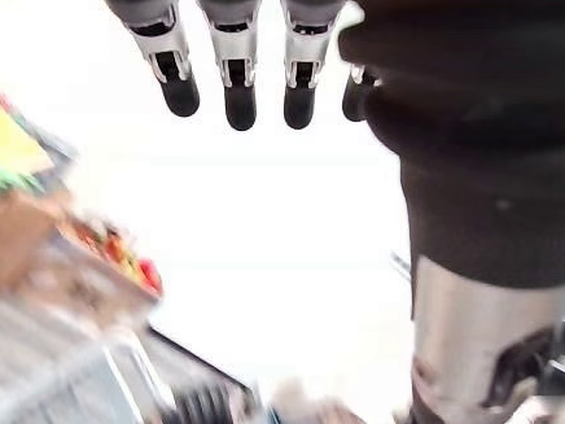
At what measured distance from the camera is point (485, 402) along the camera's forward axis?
0.12m

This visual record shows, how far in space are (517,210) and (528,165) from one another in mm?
14

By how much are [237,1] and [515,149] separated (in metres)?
0.06

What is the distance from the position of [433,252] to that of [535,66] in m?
0.05

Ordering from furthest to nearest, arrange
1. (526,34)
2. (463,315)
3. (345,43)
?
(463,315), (345,43), (526,34)

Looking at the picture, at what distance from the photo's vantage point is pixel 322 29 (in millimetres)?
124

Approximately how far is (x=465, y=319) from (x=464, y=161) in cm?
5.2

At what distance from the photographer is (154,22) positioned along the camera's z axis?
10.9cm

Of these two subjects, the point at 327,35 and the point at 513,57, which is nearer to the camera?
the point at 513,57

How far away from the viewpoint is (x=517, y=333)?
0.10 meters

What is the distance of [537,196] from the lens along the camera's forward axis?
6.7 centimetres

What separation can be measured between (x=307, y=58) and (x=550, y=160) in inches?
3.69

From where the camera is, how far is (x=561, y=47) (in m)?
0.05

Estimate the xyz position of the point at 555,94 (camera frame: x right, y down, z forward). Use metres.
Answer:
(0.038, -0.017, 0.056)

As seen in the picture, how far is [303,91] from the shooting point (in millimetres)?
158

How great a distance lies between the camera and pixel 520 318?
0.318ft

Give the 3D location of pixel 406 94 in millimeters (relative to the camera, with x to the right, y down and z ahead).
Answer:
(22, -21, 71)

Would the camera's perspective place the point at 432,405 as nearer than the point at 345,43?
No

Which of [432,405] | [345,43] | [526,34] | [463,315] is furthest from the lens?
[432,405]

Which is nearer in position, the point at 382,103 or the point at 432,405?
the point at 382,103

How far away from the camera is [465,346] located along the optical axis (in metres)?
0.11

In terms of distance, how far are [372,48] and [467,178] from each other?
0.093ft

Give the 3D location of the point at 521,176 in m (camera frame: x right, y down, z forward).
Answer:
(0.040, -0.006, 0.065)
